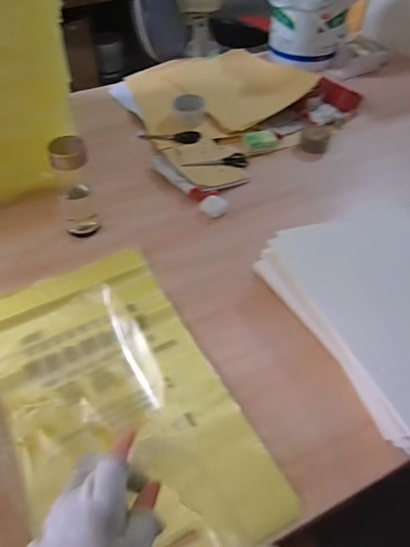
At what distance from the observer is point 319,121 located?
1128mm

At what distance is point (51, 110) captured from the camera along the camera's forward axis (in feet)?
2.542

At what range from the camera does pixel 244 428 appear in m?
0.584

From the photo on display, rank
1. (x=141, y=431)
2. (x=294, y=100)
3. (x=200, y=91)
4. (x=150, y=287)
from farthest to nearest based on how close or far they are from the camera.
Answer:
(x=200, y=91) → (x=294, y=100) → (x=150, y=287) → (x=141, y=431)

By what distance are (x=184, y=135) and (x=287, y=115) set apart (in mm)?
288

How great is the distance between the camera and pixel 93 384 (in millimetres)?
617

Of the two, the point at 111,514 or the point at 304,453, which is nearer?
the point at 111,514

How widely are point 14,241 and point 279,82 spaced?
786 millimetres

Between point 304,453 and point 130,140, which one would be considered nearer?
point 304,453

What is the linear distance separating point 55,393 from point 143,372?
0.132 m

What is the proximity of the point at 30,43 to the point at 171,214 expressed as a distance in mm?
394

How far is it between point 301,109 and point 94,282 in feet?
2.429

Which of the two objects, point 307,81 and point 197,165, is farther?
point 307,81

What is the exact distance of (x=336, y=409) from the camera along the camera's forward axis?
0.610 meters

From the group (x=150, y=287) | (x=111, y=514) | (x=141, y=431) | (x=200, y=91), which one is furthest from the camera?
(x=200, y=91)

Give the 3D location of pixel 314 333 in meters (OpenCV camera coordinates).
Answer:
(0.162, 0.088, 0.656)

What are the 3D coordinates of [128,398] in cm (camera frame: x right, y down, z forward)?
(-10.7, 17.2, 59.4)

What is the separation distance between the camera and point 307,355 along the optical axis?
650 millimetres

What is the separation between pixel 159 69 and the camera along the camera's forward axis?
131.8cm

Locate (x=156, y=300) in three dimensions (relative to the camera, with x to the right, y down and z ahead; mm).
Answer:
(-83, 45, 728)

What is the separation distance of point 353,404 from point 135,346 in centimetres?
31.6

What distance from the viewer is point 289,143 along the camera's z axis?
3.392 ft

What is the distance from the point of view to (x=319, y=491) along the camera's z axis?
542 millimetres
